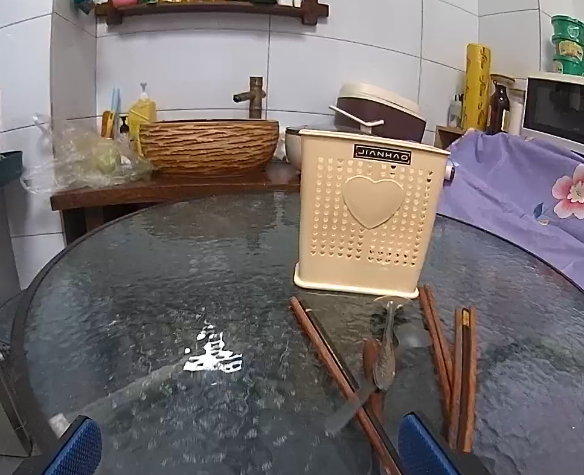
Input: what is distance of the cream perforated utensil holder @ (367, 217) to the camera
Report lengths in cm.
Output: 34.9
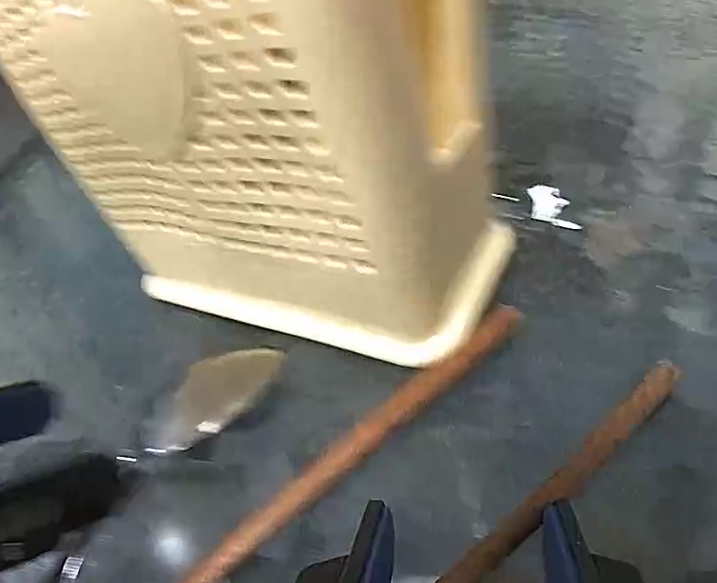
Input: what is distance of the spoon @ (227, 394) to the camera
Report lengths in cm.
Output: 18.0
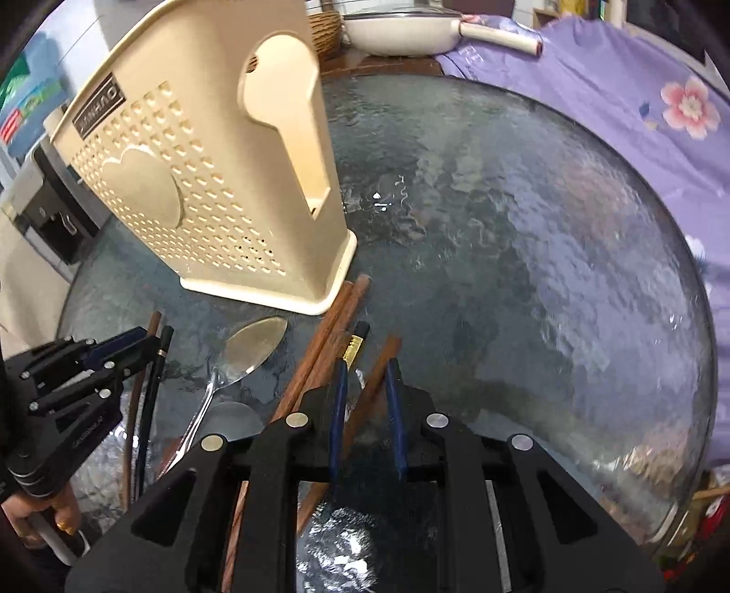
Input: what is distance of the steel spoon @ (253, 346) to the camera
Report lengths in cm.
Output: 15.4
